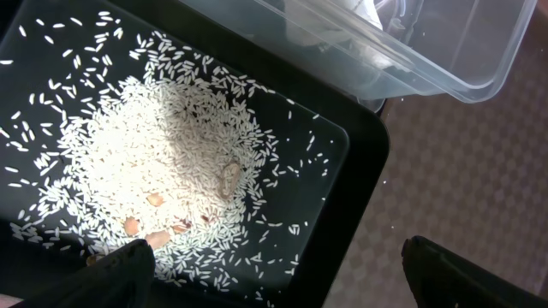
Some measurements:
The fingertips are 12 centimeters off the tabletop.
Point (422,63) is 10 centimeters above the tabletop.
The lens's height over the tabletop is 21 centimeters.
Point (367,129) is 2 centimeters above the tabletop.
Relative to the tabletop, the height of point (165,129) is 0 centimeters.
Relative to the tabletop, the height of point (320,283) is 2 centimeters.
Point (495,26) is 9 centimeters above the tabletop.
